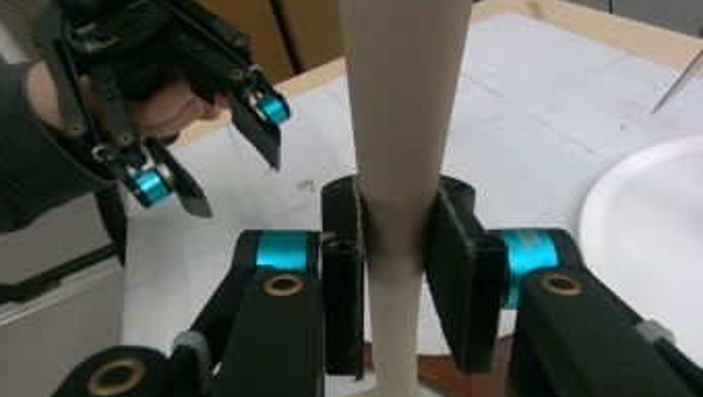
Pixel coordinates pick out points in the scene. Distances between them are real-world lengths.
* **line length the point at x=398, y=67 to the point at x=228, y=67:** 178mm
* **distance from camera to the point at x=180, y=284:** 347mm
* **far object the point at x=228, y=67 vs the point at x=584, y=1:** The point at x=584, y=1
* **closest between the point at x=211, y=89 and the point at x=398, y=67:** The point at x=398, y=67
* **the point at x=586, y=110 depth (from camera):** 383mm
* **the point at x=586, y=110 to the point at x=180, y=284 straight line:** 363mm
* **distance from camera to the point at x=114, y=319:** 1250mm
